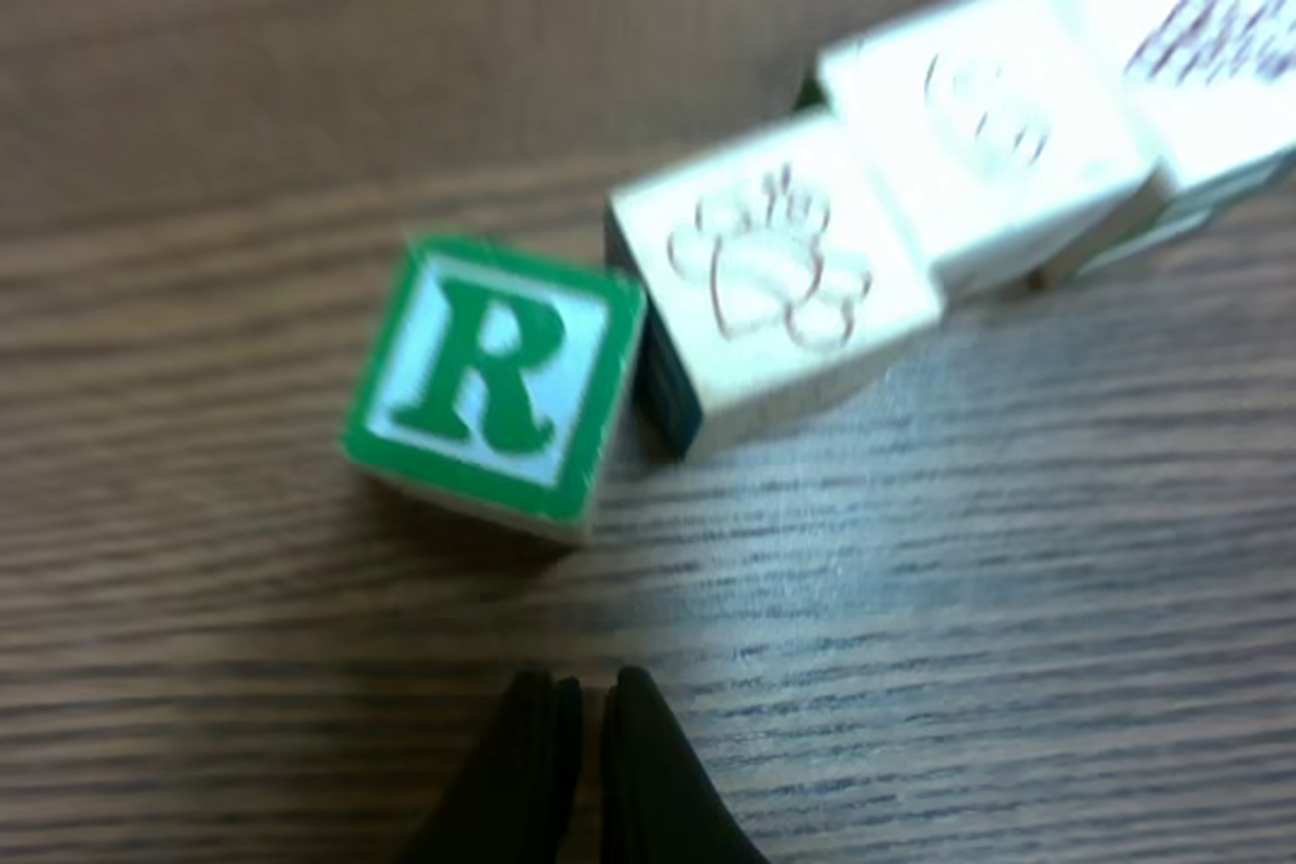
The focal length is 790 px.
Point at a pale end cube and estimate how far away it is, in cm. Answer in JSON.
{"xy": [759, 237], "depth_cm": 9.1}
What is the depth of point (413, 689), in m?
0.113
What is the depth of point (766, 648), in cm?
11.1
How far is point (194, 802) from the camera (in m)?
0.112
